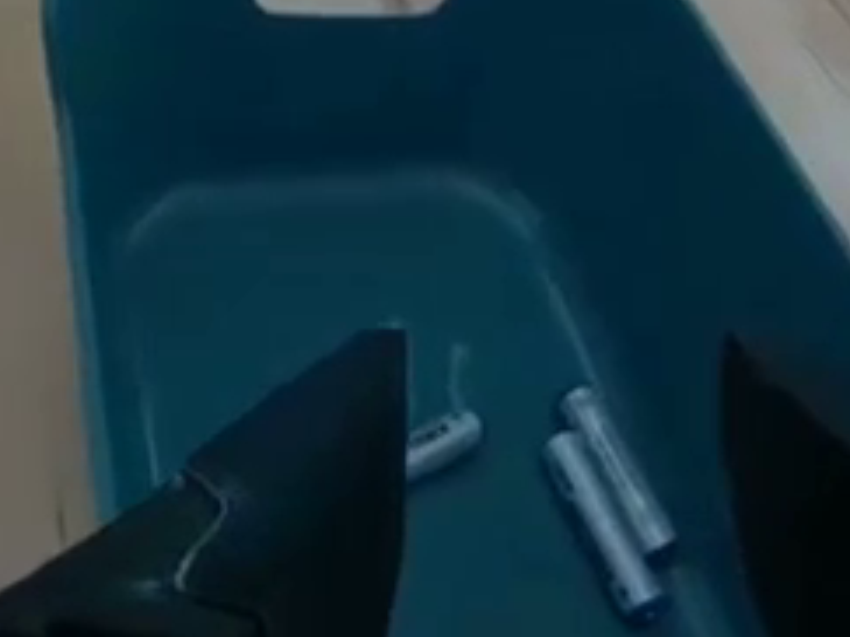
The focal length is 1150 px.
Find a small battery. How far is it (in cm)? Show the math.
Position in the image: (634, 593)
Endpoints: (553, 436), (650, 622)
Size in pixels = √((650 - 553)² + (622 - 436)²) = 210 px
True size ≈ 4.4 cm
Depth = focal length · true size / size in pixels = 1150 · 4.4 / 210 = 24.1 cm
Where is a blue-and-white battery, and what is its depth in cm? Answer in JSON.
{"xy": [442, 442], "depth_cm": 25.0}
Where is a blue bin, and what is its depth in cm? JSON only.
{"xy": [487, 173], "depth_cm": 30.8}
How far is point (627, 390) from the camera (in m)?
0.275
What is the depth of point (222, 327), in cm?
26.4
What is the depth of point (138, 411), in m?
0.243
